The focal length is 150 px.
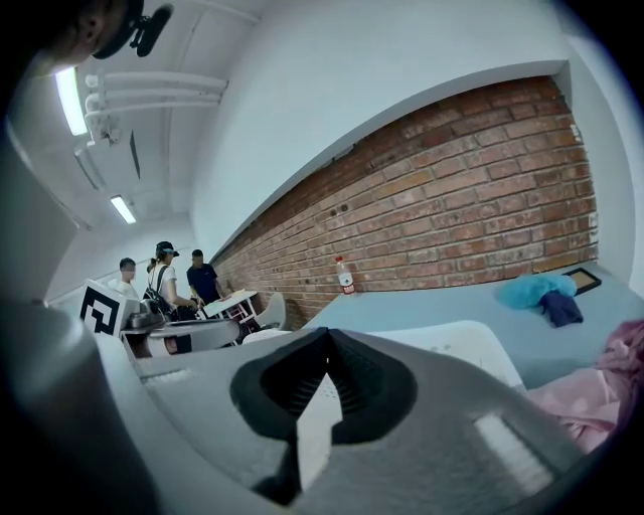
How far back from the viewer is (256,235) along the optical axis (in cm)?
130.7

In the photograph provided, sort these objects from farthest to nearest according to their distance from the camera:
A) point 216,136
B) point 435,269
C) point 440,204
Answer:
point 216,136
point 435,269
point 440,204

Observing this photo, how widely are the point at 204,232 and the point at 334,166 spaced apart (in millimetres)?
2610

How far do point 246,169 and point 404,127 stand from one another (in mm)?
959

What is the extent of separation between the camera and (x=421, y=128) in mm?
400

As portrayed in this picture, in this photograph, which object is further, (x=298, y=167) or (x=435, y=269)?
(x=298, y=167)

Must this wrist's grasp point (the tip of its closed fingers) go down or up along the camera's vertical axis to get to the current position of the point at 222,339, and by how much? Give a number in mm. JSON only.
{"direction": "down", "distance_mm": 44}

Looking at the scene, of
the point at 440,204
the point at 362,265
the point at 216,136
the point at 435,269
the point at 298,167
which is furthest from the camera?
the point at 216,136

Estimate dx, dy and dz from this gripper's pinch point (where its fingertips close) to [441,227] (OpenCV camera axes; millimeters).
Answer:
(432, -146, 368)

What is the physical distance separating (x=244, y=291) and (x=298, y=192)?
5.596 ft

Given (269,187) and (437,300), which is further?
(269,187)

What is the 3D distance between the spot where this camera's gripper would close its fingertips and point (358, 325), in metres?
0.503

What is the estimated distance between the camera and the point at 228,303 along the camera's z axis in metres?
1.548

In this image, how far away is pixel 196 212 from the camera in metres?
2.370

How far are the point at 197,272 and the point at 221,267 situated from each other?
76.5 cm

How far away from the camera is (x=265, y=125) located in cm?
66.7

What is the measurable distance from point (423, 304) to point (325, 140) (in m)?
0.723

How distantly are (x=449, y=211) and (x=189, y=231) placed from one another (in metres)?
4.864

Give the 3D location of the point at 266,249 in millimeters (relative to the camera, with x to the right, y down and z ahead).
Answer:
(-510, -27, 1261)

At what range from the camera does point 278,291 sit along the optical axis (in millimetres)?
1347

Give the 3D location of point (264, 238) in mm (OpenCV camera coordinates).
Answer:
(-517, -121, 1233)

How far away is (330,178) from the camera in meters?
0.696

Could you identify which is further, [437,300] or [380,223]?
[380,223]

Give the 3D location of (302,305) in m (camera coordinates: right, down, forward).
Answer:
(-0.181, 0.417, 1.166)

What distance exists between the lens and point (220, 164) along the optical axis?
114.6cm

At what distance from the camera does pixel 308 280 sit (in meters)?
1.024

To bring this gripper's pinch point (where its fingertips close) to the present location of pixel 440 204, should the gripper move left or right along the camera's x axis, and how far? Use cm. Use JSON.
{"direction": "right", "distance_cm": 41.8}
